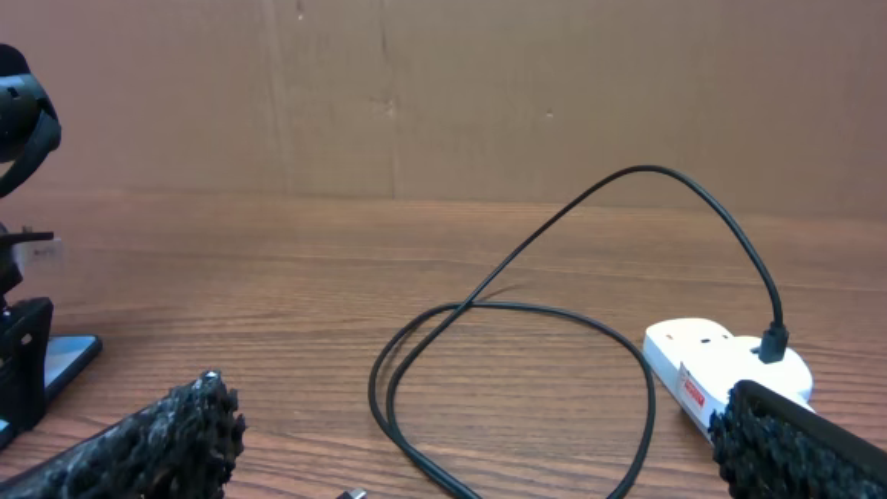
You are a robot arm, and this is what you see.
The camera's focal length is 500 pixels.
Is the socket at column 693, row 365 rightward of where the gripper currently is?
yes
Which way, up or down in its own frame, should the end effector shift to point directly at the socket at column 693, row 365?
down
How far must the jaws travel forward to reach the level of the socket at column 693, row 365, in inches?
approx. 6.3 in
